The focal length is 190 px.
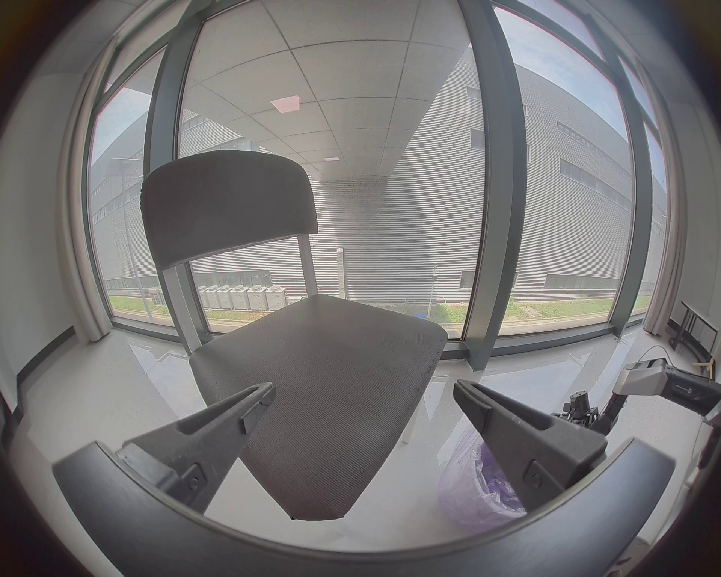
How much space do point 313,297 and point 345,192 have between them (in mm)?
427

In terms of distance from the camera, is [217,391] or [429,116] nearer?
[217,391]

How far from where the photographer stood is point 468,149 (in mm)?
585

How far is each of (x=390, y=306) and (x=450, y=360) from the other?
395 mm

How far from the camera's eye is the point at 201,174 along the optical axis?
0.838 feet

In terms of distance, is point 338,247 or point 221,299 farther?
point 221,299

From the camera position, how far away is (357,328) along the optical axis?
357 mm

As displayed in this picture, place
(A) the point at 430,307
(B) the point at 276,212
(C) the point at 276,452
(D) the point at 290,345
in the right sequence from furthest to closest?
(A) the point at 430,307
(B) the point at 276,212
(D) the point at 290,345
(C) the point at 276,452

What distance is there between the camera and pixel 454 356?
843 mm

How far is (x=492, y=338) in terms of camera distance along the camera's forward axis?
704 mm

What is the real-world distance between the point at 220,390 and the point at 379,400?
0.711 ft

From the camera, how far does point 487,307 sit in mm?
692

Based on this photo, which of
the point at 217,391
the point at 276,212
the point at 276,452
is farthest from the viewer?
the point at 276,212

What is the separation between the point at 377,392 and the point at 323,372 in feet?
0.262

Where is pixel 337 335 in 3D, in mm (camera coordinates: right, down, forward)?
(-40, 81, 339)

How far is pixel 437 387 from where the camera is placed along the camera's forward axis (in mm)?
713

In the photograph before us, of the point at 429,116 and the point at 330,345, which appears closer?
the point at 330,345

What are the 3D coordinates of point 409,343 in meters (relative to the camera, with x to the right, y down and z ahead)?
(0.081, 0.088, 0.312)

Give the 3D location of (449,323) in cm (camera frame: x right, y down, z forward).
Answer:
(42.0, 16.0, 86.6)

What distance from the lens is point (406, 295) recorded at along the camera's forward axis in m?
0.823

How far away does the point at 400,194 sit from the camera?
2.206ft

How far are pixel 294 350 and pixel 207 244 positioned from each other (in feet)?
0.822

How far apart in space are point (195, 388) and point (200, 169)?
2.893 ft
